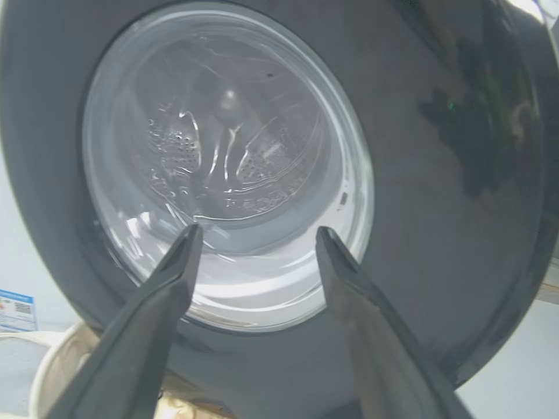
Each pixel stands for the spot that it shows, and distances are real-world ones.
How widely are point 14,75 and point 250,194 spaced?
280 mm

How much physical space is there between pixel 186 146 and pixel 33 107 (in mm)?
160

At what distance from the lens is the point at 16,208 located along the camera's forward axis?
355mm

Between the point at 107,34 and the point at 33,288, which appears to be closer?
the point at 107,34

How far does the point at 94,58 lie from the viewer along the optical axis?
0.27 metres

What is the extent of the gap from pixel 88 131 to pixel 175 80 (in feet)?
0.38

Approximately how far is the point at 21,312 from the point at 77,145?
0.37 m

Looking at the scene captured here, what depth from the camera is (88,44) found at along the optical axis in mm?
258

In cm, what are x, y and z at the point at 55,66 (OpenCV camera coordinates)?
(-21.9, -14.0, 25.9)

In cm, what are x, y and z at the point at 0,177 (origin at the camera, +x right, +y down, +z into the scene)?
(-34.9, -4.0, 33.2)

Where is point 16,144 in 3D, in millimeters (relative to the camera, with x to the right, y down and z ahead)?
(-285, -70, 288)

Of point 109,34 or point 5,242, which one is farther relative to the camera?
point 5,242

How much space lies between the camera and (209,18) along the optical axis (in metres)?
0.26

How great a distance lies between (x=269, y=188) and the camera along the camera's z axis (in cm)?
38.5

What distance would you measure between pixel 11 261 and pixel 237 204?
35.8cm

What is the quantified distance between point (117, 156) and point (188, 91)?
0.404ft

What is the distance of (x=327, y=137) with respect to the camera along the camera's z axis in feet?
1.08

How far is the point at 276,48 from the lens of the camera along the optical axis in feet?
0.92

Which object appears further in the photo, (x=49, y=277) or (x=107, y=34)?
(x=49, y=277)

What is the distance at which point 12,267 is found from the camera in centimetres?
41.2

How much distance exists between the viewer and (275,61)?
291mm
